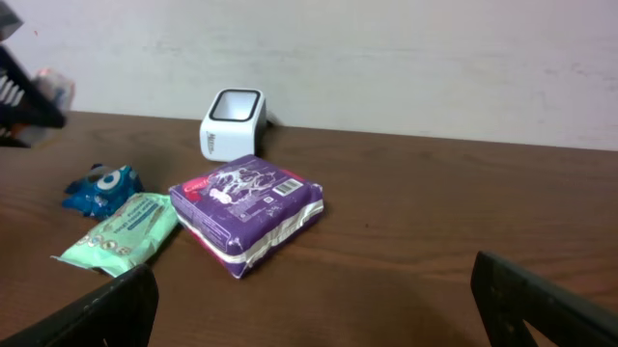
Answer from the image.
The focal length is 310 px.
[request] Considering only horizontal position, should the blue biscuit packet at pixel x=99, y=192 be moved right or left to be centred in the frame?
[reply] right
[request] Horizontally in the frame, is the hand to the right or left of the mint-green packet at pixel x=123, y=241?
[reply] right
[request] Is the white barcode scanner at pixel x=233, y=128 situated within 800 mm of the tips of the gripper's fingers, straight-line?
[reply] yes
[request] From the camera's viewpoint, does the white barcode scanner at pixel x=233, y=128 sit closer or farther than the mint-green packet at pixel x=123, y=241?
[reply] farther
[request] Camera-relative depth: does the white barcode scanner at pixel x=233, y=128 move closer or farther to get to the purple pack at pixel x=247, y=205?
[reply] closer
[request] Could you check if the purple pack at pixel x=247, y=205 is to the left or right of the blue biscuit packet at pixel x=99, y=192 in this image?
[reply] right
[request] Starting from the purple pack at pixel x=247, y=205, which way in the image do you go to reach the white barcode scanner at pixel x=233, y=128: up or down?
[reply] up
